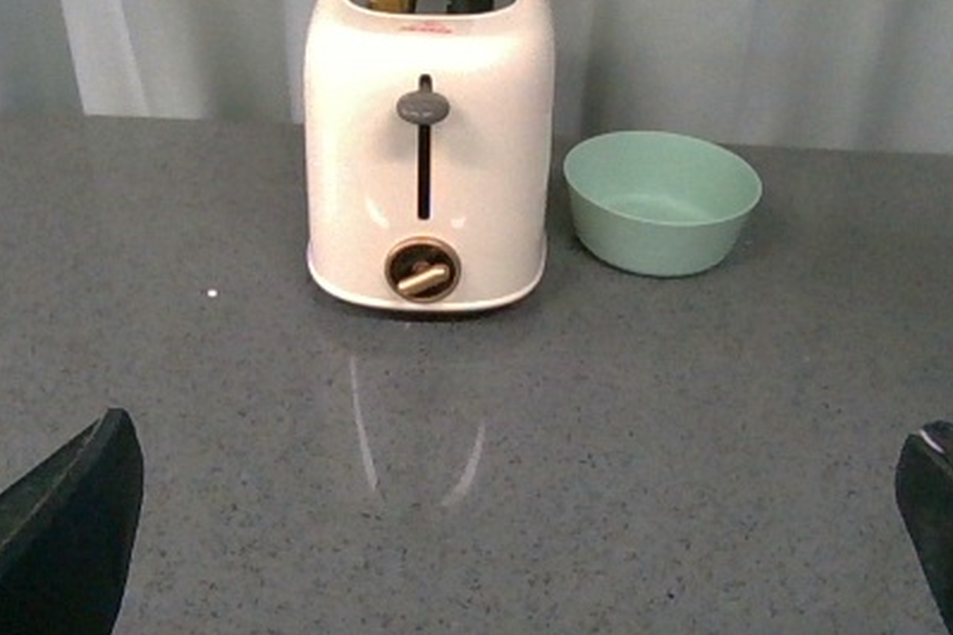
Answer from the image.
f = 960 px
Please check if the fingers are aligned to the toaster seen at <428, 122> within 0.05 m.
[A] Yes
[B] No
B
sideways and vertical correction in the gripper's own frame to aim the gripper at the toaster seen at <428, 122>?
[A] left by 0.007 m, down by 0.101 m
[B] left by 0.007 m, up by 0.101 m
A
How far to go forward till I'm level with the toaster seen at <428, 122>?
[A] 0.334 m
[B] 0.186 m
A
